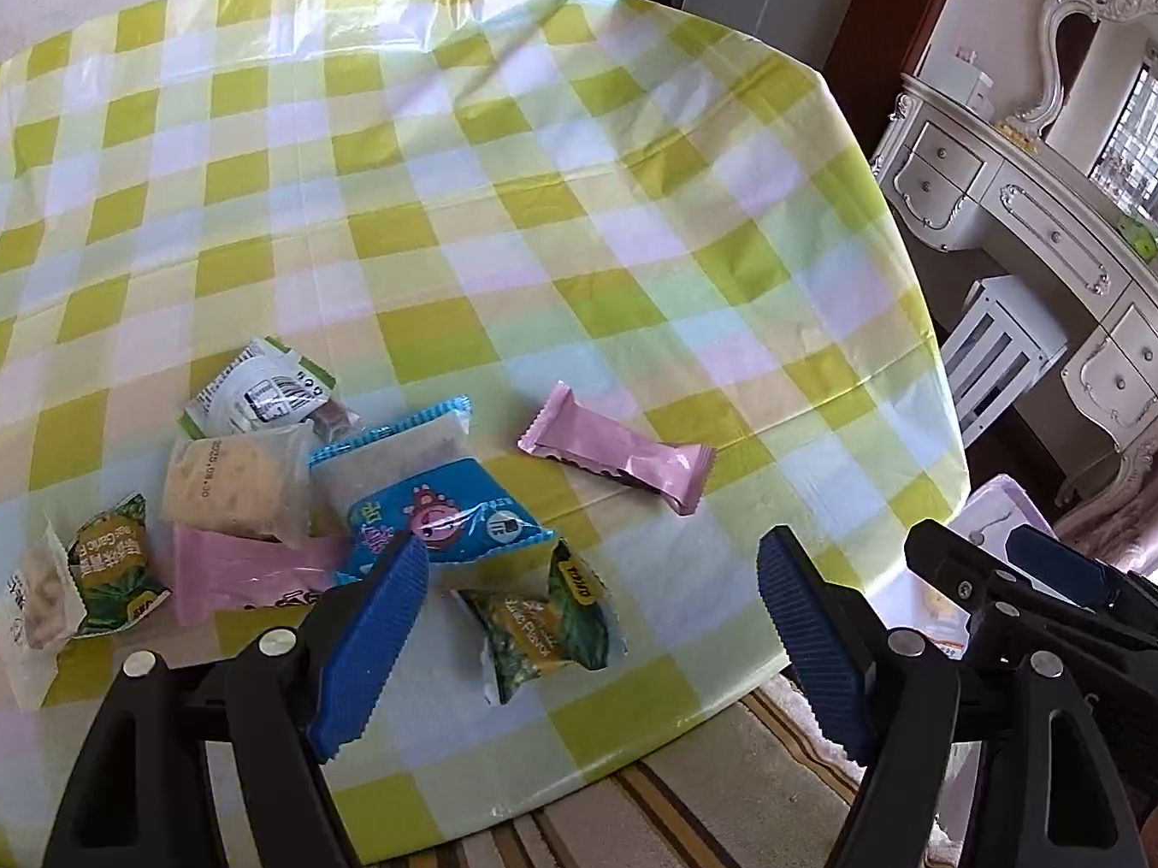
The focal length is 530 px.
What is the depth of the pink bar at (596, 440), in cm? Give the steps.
Real size ≈ 8.3 cm
Opposite edges: (536, 414), (704, 487)
Size in pixels = √((704 - 536)² + (487 - 414)²) = 183 px
Depth = focal length · real size / size in pixels = 530 · 8.3 / 183 = 24.0 cm
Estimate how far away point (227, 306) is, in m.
0.25
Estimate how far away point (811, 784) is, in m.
0.15
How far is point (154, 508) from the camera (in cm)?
17.1
